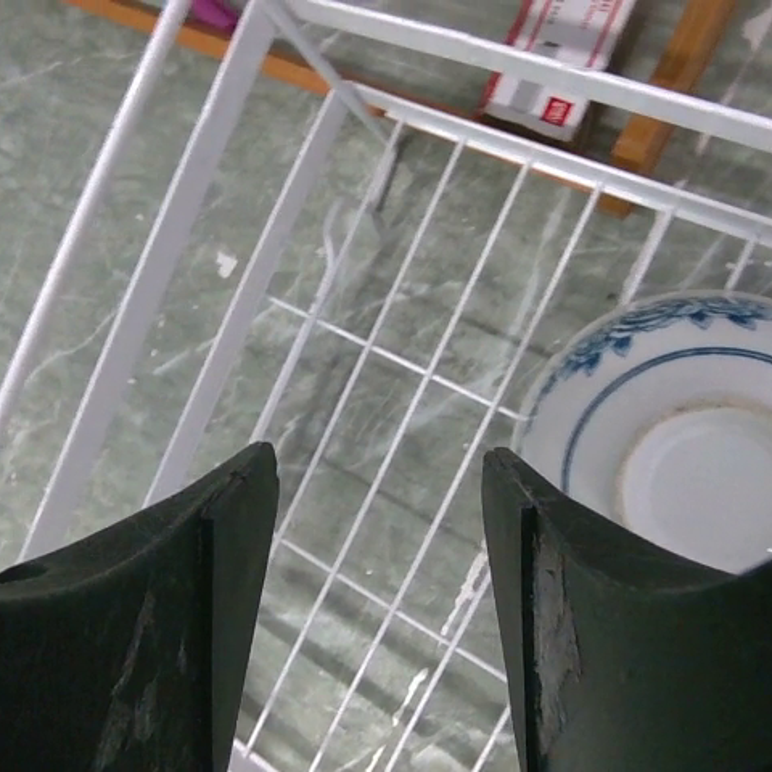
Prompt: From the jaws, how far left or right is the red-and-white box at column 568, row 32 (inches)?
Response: It comes to 2.6in right.

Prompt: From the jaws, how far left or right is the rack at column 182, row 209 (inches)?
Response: It comes to 2.7in left.

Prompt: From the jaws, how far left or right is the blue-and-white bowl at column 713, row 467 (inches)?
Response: It comes to 3.4in right.

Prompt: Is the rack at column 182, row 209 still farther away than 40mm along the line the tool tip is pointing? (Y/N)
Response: Y

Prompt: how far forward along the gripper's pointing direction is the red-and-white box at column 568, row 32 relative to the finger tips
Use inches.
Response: The red-and-white box at column 568, row 32 is 7.0in ahead.

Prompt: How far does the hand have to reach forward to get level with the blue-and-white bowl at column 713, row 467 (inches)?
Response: Around 0.3in forward.

